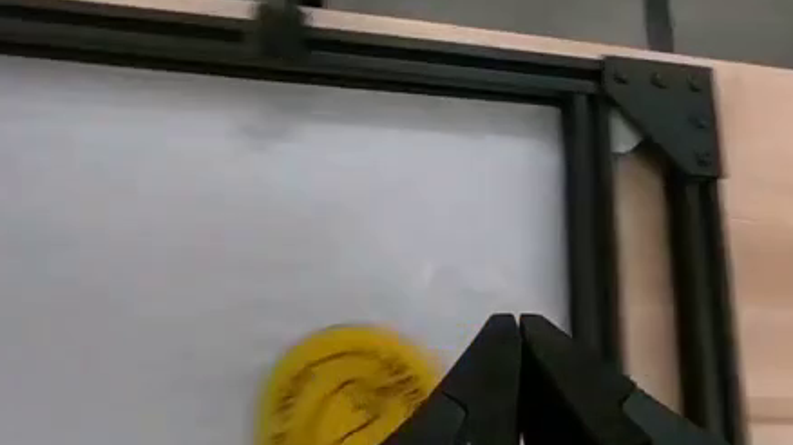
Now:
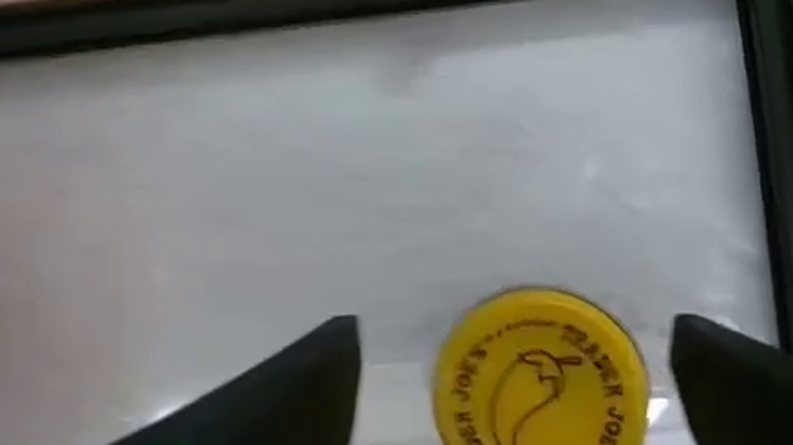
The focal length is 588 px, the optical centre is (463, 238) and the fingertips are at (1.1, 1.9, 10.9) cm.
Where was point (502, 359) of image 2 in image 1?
[324, 385]
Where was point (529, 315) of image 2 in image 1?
[354, 346]
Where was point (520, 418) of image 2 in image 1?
[334, 442]
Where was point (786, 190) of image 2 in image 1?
[585, 281]
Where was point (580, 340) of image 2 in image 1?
[398, 372]
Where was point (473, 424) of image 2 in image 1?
out of view
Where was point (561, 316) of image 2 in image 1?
[383, 350]
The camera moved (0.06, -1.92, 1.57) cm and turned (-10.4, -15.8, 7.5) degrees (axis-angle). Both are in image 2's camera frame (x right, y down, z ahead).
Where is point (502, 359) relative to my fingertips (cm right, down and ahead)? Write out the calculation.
Match in image 1: (324, 385)
Lens distortion: small
Corrected for the turn = (324, 385) rotated by (10.4, 15.8, -7.5) degrees = (503, 279)
Parallax in y = 279 − 359 = -80 px
Pixels from centre = 279 − 238 = 41 px
Depth = (focal length × move down − pixels from centre × move ahead) / parallax = (588 × (-1.92) − 41 × 1.57) / (-80) = (-1128.96 − 64.37) / (-80) = -1193.33 / (-80) = 14.9 cm
Right of the camera = (x − centre x) × depth / focal length = (502 − 463) × 14.9 / 588 = 1.0 cm
Down from the camera = (y − centre y) × depth / focal length = (359 − 238) × 14.9 / 588 = 3.1 cm
Offset = (right, down, depth) − fingertips = (1.0, 3.1, 14.9) − (1.1, 1.9, 10.9) = (-0.1, 1.2, 4.0) cm
Between the fingers? no
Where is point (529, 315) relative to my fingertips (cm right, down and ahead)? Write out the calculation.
Match in image 1: (354, 346)
Lens distortion: small
Corrected for the turn = (354, 346) rotated by (10.4, 15.8, -7.5) degrees = (526, 240)
Parallax in y = 240 − 315 = -75 px
Pixels from centre = 240 − 238 = 2 px
Depth = (focal length × move down − pixels from centre × move ahead) / parallax = (588 × (-1.92) − 2 × 1.57) / (-75) = (-1128.96 − 3.14) / (-75) = -1132.1 / (-75) = 15.1 cm
Right of the camera = (x − centre x) × depth / focal length = (529 − 463) × 15.1 / 588 = 1.7 cm
Down from the camera = (y − centre y) × depth / focal length = (315 − 238) × 15.1 / 588 = 2.0 cm
Offset = (right, down, depth) − fingertips = (1.7, 2.0, 15.1) − (1.1, 1.9, 10.9) = (0.6, 0.1, 4.2) cm
Between the fingers? no
